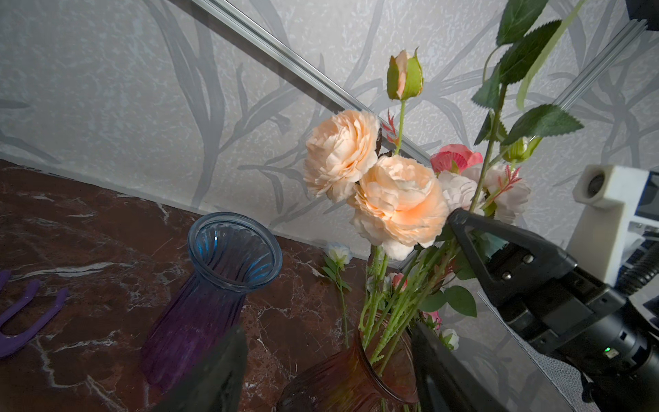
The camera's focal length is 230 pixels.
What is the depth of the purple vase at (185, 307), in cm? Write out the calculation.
Physical size ≈ 21.6 cm
Endpoints: (141, 360), (257, 223)
Size in pixels = √((257 − 141)² + (360 − 223)²) = 180 px
Depth = focal length × physical size / size in pixels = 230 × 21.6 / 180 = 27.6 cm
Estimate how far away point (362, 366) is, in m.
0.244
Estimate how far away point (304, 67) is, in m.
0.447
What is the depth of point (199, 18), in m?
0.395
